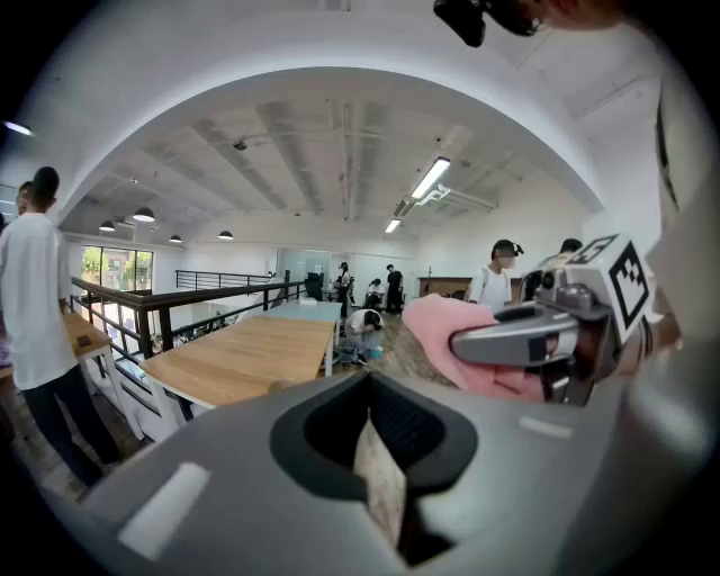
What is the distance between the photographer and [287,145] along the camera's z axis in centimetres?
261.4

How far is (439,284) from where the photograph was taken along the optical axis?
15.934ft

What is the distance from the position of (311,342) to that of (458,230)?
4.525 meters

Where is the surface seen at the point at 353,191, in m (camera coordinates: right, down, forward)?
(-0.251, -2.453, 4.008)

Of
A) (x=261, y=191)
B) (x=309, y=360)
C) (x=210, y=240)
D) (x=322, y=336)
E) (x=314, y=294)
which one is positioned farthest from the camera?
(x=210, y=240)

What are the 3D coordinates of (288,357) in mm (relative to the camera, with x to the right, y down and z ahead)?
(-392, 366, 809)

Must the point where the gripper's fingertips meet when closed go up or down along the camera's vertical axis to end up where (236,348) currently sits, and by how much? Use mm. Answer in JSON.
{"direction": "down", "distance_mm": 287}

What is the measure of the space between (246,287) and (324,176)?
11.686ft

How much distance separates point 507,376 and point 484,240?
3.970m

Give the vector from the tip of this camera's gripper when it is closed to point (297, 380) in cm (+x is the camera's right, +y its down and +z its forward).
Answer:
(-27.9, 33.2, 51.1)

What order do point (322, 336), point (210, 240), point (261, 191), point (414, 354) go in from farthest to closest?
point (210, 240), point (261, 191), point (414, 354), point (322, 336)

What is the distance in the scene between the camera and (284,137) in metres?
2.357

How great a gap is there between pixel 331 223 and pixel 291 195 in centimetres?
177.4

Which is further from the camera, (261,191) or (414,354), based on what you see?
(261,191)

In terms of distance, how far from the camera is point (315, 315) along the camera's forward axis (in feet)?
5.861

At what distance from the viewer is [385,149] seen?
98.83 inches

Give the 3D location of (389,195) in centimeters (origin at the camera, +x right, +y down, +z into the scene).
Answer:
(71.5, -252.5, 428.0)

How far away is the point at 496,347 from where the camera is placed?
10.3 centimetres

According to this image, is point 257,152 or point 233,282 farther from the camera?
point 233,282

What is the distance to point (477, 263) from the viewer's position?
10.767ft

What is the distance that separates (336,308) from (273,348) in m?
1.385

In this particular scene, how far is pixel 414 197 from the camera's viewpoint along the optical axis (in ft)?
10.125

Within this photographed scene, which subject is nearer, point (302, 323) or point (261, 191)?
point (302, 323)

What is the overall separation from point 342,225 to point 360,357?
516.3cm

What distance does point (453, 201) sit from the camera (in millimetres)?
2930

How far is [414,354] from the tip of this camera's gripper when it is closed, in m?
2.972

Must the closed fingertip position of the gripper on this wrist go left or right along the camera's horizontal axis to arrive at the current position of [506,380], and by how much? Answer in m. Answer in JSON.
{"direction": "right", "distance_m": 0.107}
